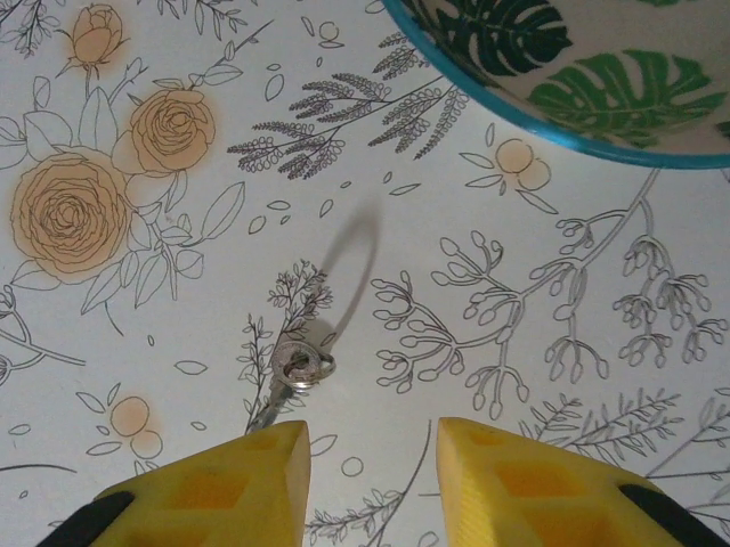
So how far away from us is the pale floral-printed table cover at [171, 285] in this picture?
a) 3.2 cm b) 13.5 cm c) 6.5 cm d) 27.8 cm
b
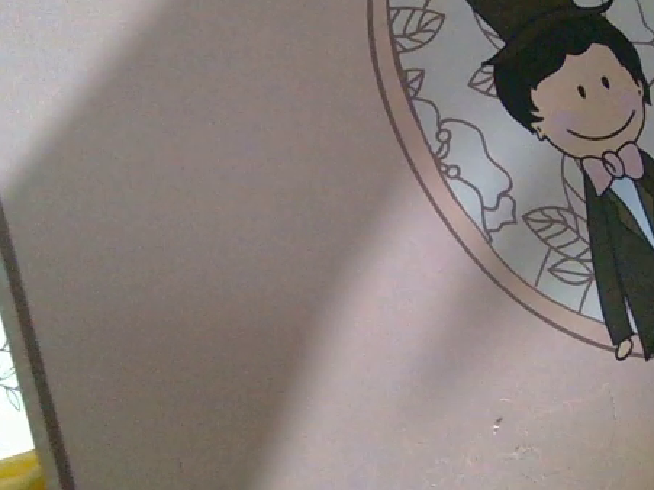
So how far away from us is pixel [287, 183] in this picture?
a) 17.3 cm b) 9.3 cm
b
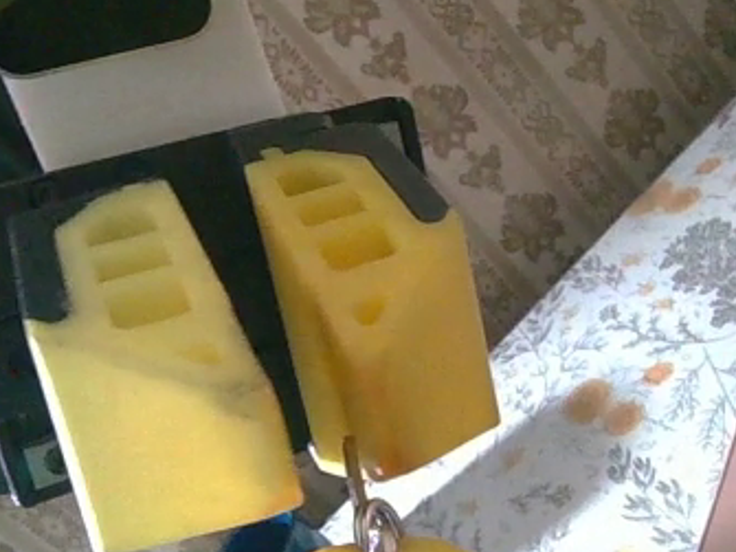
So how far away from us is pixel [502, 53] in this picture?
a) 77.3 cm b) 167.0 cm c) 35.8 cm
a
